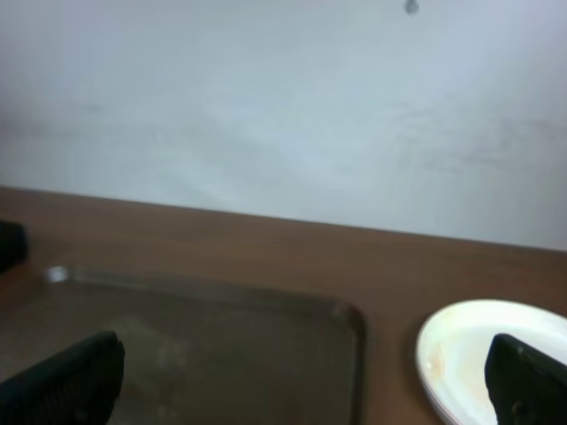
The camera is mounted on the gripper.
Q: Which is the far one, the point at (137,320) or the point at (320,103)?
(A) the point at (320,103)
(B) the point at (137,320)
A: A
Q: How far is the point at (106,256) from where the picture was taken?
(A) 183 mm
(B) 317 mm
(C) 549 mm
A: C
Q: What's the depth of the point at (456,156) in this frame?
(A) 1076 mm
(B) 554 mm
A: B
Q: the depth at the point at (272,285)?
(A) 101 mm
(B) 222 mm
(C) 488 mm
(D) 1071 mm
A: C
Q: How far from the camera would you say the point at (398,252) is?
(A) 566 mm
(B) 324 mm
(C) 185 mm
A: A
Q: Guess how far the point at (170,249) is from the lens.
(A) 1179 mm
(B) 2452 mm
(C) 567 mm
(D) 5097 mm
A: C
